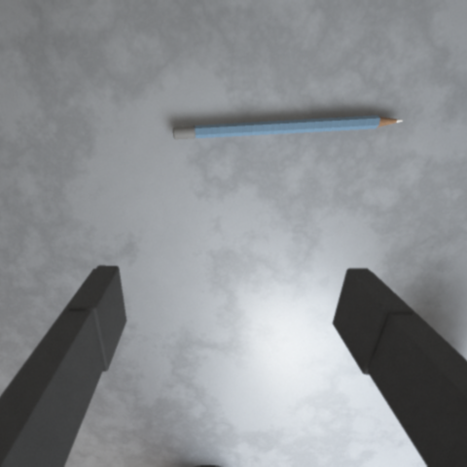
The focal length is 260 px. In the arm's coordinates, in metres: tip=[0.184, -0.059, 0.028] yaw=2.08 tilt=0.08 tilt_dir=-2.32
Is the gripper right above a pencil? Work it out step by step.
Pencil: pixel (282, 126)
Where the gripper would land: (221, 215)
Error right in the picture ≈ 0.038 m
Error up in the picture ≈ 0.061 m
Picture right, in the arm's axes = (cos(yaw), sin(yaw)) = (cos(2.08), sin(2.08)) = (-0.487, 0.873)
Picture up, in the arm's axes = (-sin(yaw), cos(yaw)) = (-0.873, -0.487)
Move = error right * picture right + error up * picture up = 0.038 * (-0.487, 0.873) + 0.061 * (-0.873, -0.487) = (-0.072, 0.003) m
New position = tip + move = (0.184, -0.059) + (-0.072, 0.003) = (0.112, -0.056) m
Distance to move = sqrt((-0.072)^2 + 0.003^2) = 0.072 m
Lined up (within 0.02 m)? 0.072 >= 0.02, so no
